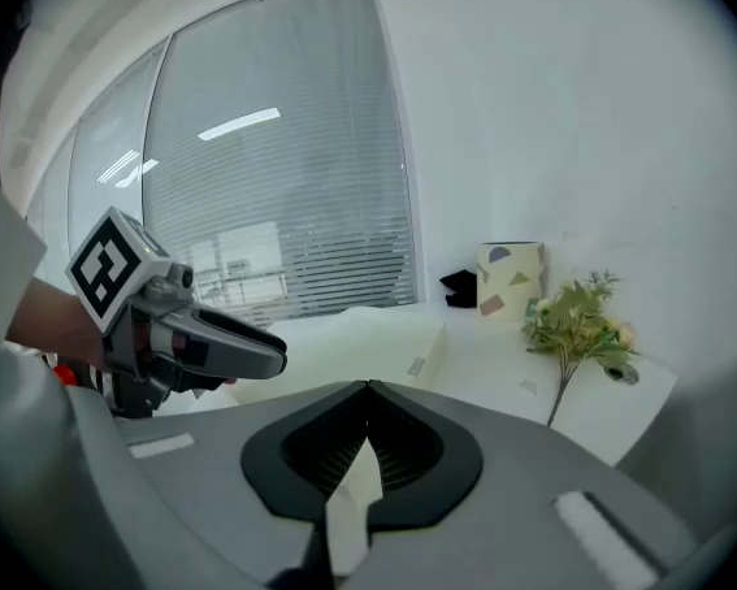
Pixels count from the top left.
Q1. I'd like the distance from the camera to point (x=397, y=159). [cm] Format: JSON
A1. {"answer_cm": 55.5}

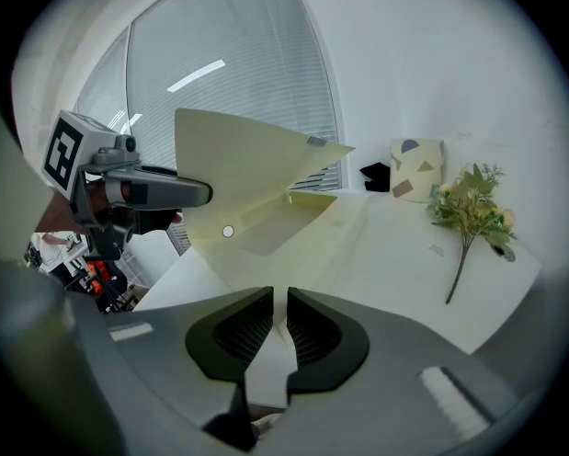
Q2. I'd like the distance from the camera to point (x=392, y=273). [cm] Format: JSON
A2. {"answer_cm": 16.7}

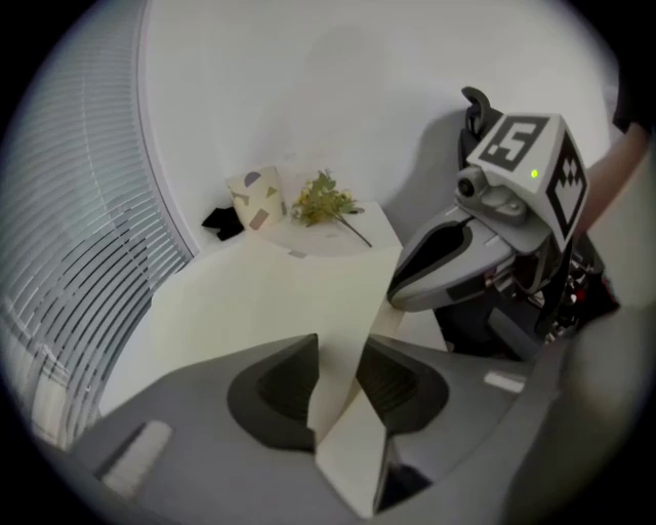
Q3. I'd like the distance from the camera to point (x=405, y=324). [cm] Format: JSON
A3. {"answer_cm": 18.4}

